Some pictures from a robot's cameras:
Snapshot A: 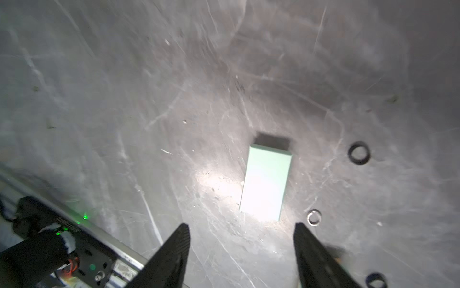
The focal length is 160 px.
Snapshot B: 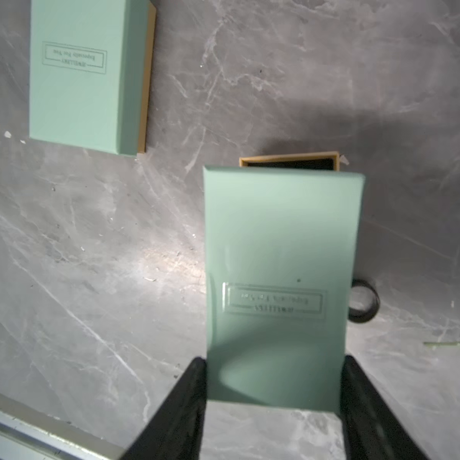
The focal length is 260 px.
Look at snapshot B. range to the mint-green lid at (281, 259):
8 cm
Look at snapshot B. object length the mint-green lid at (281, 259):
8 cm
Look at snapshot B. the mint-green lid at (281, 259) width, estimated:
5 cm
